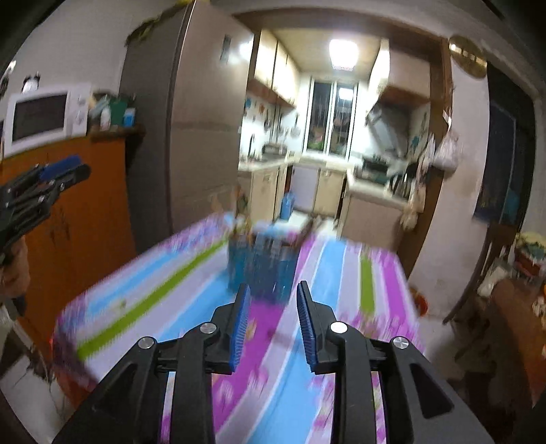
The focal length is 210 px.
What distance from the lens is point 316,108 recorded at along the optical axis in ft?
9.975

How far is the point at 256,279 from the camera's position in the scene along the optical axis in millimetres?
433

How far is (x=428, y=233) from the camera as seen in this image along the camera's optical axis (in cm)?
112.6

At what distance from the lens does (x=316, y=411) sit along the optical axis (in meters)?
0.230

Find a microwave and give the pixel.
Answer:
[41, 116]

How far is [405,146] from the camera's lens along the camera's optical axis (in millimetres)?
1692

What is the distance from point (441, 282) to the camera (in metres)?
1.208

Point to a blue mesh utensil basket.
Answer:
(263, 263)

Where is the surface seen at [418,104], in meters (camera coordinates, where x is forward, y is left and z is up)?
(1.248, -1.285, 1.129)

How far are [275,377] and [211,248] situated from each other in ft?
1.492

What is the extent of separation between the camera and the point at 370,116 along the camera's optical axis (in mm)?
2211

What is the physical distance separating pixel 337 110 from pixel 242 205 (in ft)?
8.313

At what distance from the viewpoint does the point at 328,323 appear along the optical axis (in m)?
0.084

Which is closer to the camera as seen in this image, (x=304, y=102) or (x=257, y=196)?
(x=257, y=196)

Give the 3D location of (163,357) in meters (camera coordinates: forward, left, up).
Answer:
(0.062, 0.041, -0.047)

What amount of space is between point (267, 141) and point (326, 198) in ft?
4.392

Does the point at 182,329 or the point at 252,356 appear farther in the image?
the point at 182,329

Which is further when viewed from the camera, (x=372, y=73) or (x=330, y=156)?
(x=330, y=156)

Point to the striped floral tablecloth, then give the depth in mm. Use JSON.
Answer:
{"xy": [341, 273], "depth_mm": 592}

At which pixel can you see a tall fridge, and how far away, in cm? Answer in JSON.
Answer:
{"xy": [191, 120], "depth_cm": 81.1}

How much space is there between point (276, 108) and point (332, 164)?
1.332 meters
